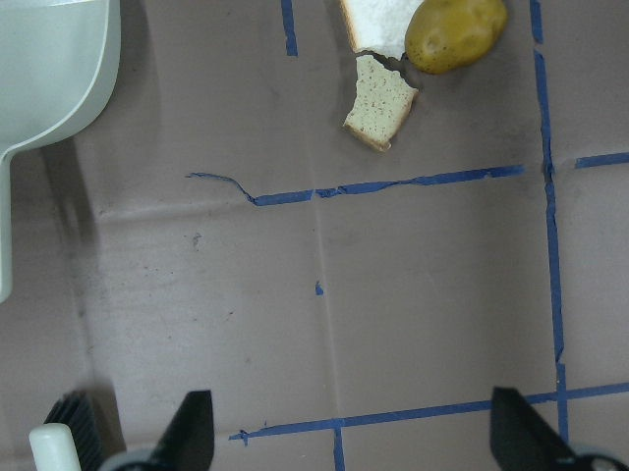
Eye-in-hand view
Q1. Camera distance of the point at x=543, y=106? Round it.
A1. 45 cm

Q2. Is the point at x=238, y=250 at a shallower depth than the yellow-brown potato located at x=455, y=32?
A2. nope

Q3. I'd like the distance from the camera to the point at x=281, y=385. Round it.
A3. 47 cm

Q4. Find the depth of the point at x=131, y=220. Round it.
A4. 45 cm

